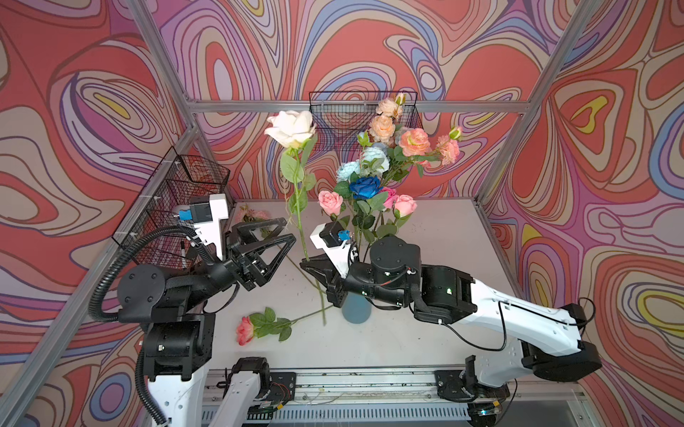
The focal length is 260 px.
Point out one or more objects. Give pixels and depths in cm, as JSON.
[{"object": "blue artificial rose", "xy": [369, 194], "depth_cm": 58.8}, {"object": "pale blue white spray stem", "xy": [372, 160], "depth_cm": 63.6}, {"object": "cream peach rose stem", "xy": [382, 126], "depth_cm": 72.3}, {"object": "large peach double rose stem", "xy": [415, 147], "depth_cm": 67.1}, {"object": "aluminium base rail", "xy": [326, 398], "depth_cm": 73.3}]
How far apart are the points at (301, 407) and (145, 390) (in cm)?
47.9
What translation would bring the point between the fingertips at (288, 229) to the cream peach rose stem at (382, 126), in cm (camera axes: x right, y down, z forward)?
19.8, -28.0, 29.0
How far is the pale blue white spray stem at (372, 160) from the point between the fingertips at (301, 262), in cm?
30.5
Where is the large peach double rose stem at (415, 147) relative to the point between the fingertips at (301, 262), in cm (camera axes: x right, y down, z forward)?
26.4, -27.4, 16.4
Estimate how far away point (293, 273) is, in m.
0.982
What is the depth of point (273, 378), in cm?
74.9
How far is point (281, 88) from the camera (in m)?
0.903
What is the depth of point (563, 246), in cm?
80.4
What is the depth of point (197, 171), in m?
0.986
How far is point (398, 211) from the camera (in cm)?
62.9
